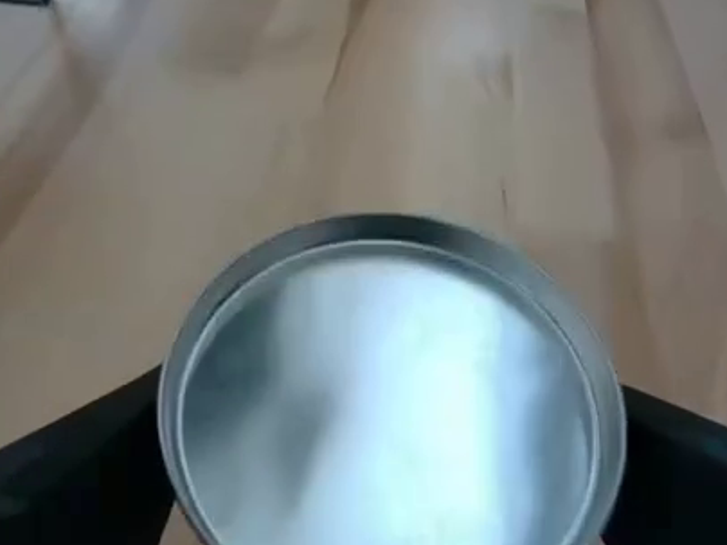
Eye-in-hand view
In this image, how far are the gripper's fingertips from the can near (391, 414)? Reply in plain English.
Answer:
Measured at the fingertips, my distance to the can near (391, 414) is 1.9 cm.
